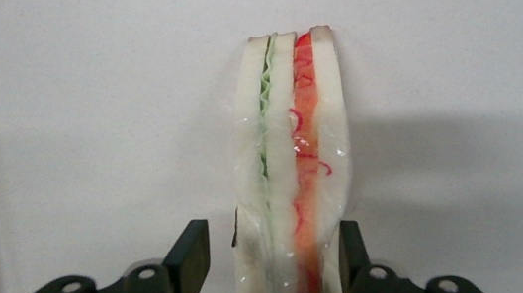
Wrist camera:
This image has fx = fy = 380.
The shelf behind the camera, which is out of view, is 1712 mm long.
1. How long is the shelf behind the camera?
The shelf is 1712 mm long.
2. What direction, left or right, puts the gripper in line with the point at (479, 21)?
right
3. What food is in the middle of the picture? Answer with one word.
Sandwich
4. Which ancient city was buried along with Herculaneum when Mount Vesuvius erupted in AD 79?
Pompeii
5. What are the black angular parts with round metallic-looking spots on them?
They are the jaws of a gripper.
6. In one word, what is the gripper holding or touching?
Sandwich
